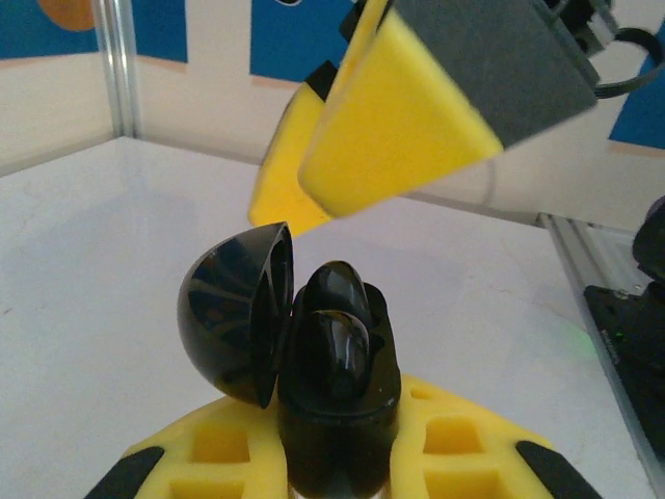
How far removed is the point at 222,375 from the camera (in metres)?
0.060

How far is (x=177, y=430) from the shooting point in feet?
0.216

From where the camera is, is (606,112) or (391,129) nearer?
(391,129)

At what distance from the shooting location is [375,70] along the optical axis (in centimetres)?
7.8

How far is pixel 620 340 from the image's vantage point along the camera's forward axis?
361 mm

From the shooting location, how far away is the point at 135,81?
0.704 meters

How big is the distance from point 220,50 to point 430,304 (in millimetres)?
525

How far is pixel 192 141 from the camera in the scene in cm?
73.1

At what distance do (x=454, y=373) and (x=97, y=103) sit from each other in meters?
0.693

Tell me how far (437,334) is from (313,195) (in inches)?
11.63

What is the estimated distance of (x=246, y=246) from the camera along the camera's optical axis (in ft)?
0.237

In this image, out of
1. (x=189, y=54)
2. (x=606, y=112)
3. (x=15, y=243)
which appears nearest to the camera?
(x=15, y=243)

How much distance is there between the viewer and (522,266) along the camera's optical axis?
0.480 metres

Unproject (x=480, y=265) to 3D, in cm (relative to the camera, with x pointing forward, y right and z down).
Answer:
(47.1, 17.0, 1.9)

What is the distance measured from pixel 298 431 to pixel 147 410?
0.242 meters

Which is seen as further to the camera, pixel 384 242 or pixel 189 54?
pixel 189 54

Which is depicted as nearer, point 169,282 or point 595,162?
point 169,282

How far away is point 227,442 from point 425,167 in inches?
2.48

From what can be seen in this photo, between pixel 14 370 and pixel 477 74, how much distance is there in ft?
1.093

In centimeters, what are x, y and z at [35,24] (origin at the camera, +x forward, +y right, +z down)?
(55.2, -40.5, -30.6)

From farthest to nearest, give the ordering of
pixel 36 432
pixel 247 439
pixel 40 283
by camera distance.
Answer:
1. pixel 40 283
2. pixel 36 432
3. pixel 247 439

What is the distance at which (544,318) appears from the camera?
397 millimetres

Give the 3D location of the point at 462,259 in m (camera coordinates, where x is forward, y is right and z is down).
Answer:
(0.478, 0.152, 0.012)
